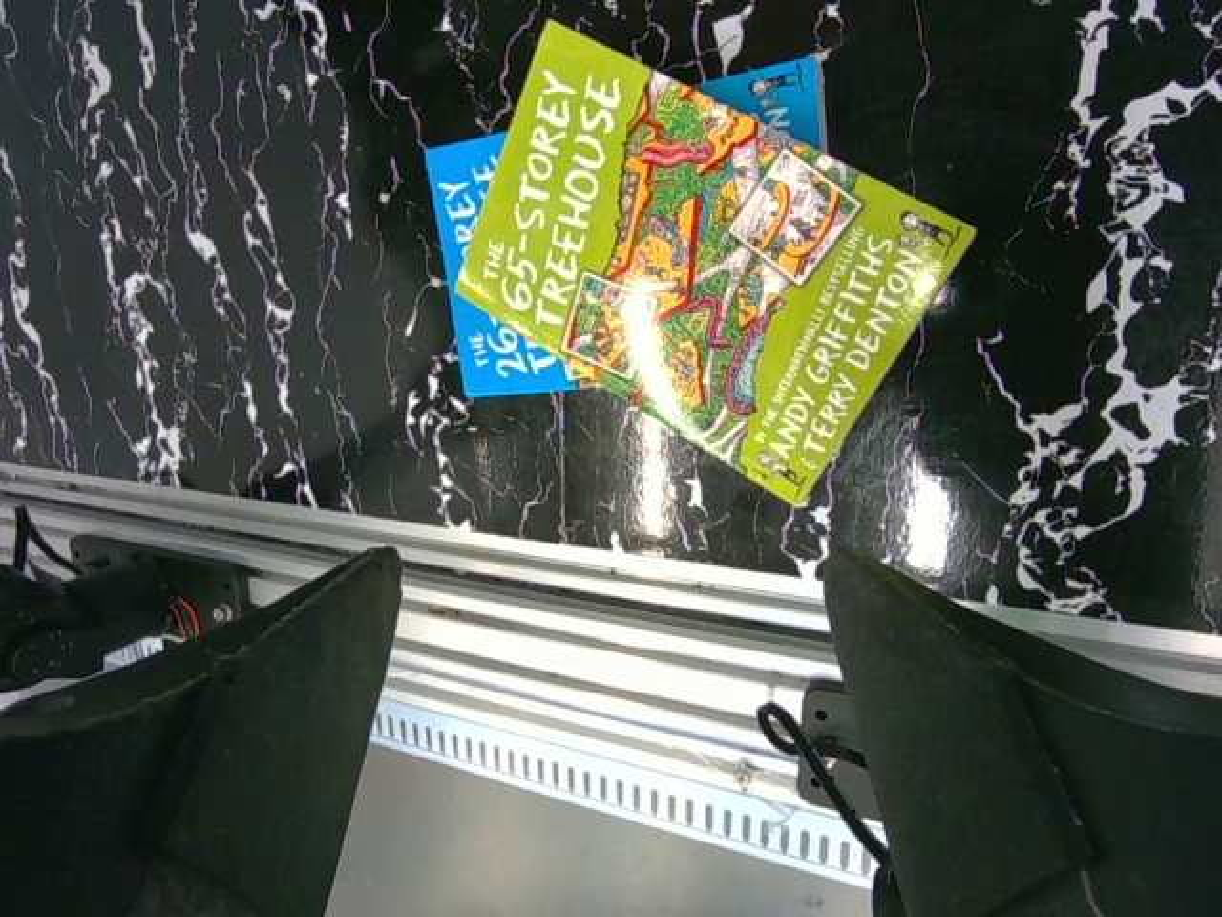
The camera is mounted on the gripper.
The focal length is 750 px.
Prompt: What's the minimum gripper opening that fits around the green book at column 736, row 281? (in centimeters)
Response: 12.7 centimeters

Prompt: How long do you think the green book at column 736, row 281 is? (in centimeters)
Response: 19.5 centimeters

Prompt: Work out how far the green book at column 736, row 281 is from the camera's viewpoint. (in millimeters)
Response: 312 millimeters

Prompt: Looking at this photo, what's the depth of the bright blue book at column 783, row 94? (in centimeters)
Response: 31.0 centimeters

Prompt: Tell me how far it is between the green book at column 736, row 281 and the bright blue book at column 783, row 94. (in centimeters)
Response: 8.0 centimeters

